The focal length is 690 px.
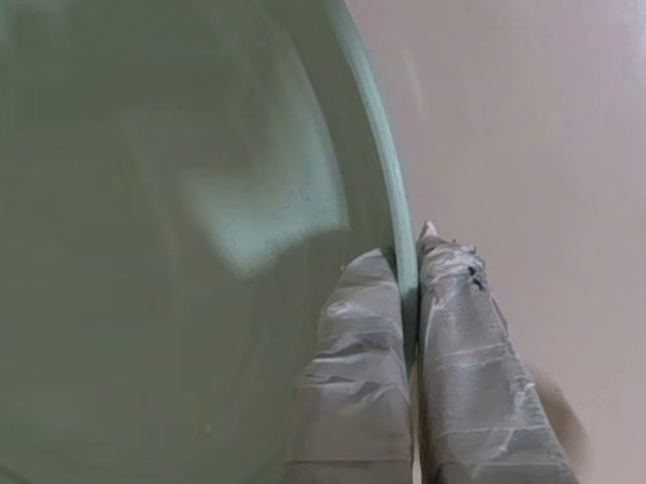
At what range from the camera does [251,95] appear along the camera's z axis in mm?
155

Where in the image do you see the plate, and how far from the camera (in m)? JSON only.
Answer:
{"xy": [39, 266], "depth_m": 0.185}

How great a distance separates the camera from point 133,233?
17.7 cm

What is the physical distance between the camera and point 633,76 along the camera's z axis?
147 millimetres

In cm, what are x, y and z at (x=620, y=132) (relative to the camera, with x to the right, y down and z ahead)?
(6.5, -2.4, 15.0)

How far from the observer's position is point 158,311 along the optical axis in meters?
0.182

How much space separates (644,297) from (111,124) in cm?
13.2

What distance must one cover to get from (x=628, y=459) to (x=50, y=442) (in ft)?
0.534

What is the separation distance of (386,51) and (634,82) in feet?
0.175

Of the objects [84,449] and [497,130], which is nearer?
[497,130]

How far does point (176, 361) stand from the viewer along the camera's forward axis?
0.183 metres

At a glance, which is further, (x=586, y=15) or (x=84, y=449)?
(x=84, y=449)

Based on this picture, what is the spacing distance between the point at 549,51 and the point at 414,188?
0.134 ft

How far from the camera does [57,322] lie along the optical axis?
19.1cm

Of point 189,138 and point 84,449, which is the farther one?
point 84,449

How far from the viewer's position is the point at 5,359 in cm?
20.0

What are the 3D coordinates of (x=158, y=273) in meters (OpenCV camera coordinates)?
(-0.042, 0.008, 0.179)

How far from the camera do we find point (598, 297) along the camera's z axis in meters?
0.162
